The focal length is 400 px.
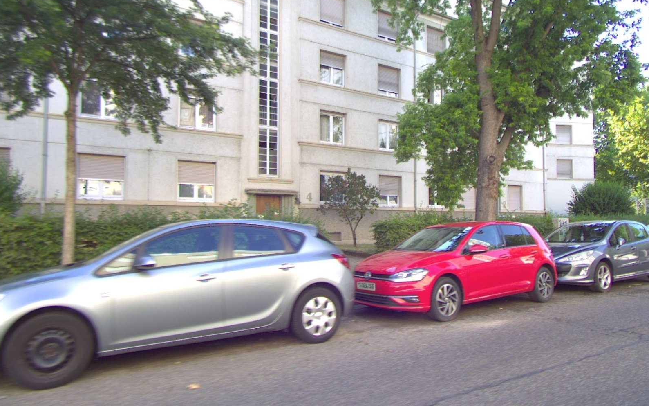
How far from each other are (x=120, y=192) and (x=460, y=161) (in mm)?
13666

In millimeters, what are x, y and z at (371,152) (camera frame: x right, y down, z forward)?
(2580, -2676, 21994)

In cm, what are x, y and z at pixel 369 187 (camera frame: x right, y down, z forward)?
(201, -66, 1793)

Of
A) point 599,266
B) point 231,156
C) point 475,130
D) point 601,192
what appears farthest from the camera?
point 601,192

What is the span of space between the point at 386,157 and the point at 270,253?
18436 millimetres

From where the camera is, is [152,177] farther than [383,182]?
No

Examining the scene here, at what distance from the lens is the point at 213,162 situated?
58.6ft

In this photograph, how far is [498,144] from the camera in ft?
47.0

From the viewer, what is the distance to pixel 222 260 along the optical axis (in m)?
4.44

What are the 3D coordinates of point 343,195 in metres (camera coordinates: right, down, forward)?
(0.85, -0.31, 17.99)

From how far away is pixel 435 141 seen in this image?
13967 mm

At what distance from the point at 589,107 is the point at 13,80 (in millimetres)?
15241

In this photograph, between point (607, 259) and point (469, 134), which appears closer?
point (607, 259)

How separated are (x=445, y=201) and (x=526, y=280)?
9.43 meters

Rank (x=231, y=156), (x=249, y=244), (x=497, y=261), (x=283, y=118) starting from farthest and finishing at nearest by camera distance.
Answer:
(x=283, y=118) → (x=231, y=156) → (x=497, y=261) → (x=249, y=244)

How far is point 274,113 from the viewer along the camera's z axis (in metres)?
20.0

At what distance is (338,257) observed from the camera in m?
5.15

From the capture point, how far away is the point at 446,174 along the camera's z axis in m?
15.6

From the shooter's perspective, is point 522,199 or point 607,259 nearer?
point 607,259

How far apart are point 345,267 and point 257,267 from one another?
1.35m

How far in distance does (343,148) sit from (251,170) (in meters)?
5.08

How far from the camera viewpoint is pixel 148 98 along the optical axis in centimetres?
959

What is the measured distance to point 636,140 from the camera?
4195 cm
